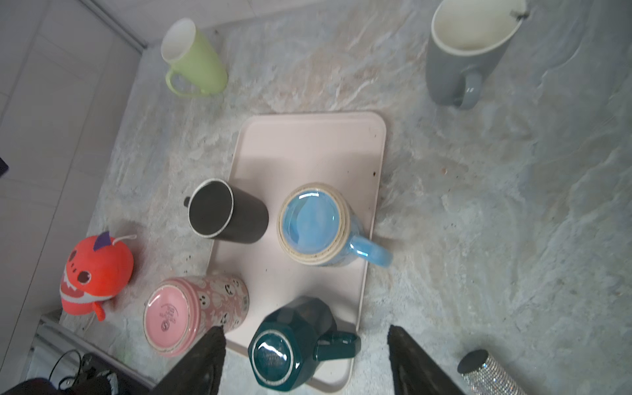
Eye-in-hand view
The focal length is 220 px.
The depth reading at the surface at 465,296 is 270 mm.
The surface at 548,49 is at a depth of 290 mm.
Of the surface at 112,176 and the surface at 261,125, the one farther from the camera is the surface at 112,176.
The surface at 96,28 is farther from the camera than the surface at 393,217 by 270 mm.
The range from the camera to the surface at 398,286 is 297 mm.
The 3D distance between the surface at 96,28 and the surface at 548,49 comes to 947 mm.
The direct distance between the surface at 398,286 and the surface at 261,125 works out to 350 mm.
